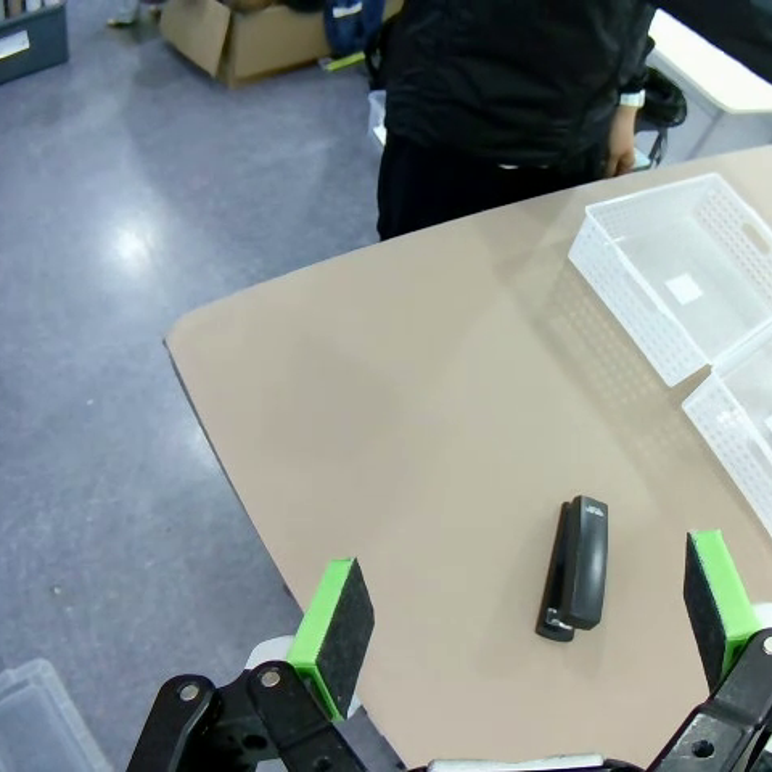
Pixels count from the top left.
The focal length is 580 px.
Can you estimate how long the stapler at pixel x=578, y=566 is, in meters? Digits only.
0.121
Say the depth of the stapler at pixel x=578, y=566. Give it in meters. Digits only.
0.434
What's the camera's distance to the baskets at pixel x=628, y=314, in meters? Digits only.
0.614
